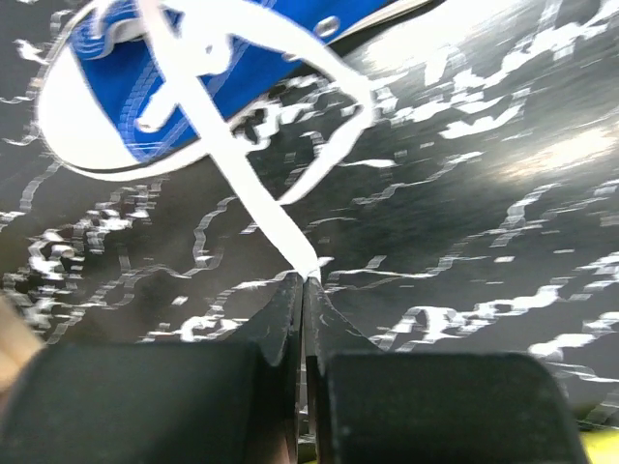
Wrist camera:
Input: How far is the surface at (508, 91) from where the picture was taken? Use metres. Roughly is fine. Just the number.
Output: 0.18
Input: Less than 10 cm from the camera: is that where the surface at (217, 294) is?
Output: no
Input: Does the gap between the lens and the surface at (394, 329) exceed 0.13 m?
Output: yes
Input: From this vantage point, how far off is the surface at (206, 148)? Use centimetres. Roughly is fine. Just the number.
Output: 21
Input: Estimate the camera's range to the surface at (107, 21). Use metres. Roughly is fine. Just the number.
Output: 0.16
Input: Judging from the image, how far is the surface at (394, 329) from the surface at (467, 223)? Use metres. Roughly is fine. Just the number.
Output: 0.08
